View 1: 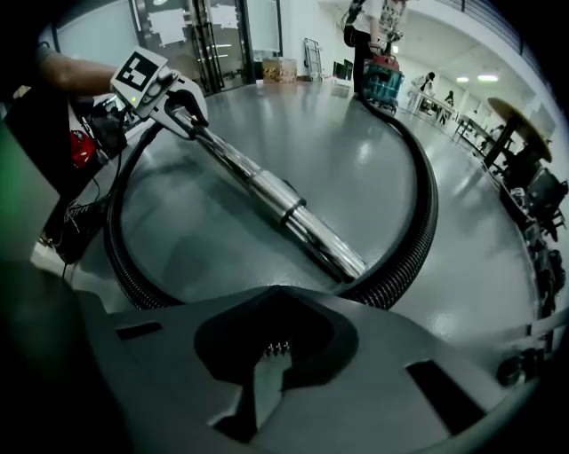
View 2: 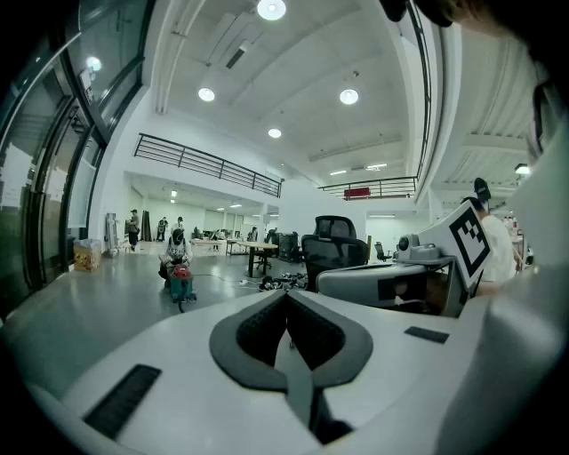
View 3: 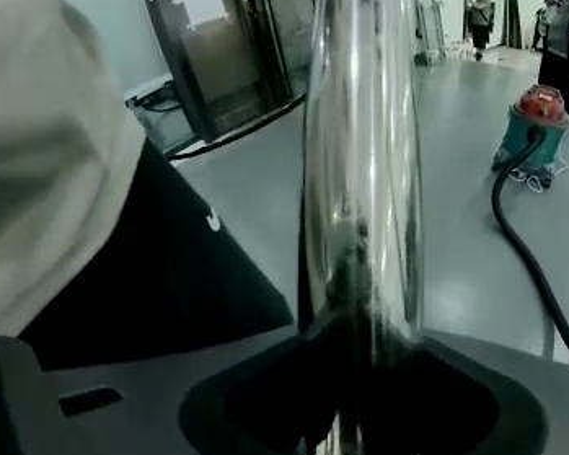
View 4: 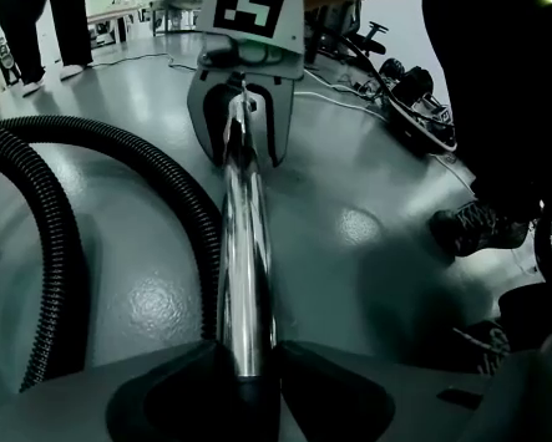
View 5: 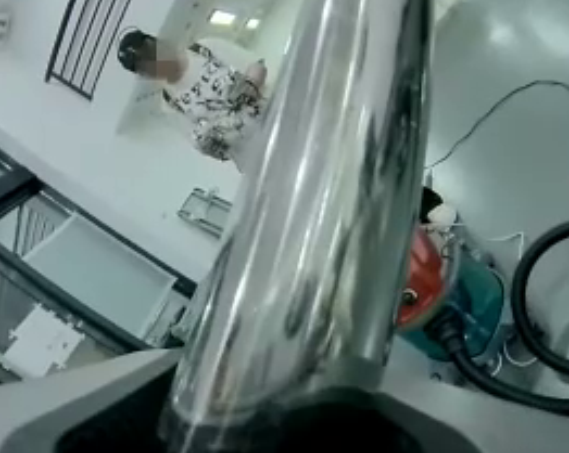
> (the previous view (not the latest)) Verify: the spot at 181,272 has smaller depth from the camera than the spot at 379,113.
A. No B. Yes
B. Yes
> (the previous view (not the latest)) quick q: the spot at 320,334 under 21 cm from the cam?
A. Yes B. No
A. Yes
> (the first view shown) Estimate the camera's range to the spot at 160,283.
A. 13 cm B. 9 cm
A. 13 cm
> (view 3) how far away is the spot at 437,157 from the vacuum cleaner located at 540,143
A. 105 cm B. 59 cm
B. 59 cm
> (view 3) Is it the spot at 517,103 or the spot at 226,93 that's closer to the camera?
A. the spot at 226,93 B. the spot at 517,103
B. the spot at 517,103
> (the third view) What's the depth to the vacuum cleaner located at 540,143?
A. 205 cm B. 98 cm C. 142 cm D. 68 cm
D. 68 cm
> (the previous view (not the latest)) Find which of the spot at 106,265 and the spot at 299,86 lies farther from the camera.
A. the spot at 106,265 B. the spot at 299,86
B. the spot at 299,86
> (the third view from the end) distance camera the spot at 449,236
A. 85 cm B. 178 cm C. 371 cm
A. 85 cm
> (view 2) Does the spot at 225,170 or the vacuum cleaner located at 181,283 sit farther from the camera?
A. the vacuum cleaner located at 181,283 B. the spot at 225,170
B. the spot at 225,170
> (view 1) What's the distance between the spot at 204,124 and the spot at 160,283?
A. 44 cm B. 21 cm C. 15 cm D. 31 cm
D. 31 cm
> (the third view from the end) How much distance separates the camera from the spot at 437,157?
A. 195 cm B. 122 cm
B. 122 cm
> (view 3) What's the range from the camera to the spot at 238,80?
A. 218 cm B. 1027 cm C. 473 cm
A. 218 cm
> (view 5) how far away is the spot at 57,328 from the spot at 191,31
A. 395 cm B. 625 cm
A. 395 cm
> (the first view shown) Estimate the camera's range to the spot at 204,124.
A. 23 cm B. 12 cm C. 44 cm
A. 23 cm
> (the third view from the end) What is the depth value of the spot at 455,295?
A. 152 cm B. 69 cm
B. 69 cm
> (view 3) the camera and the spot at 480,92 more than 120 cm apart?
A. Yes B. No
A. Yes
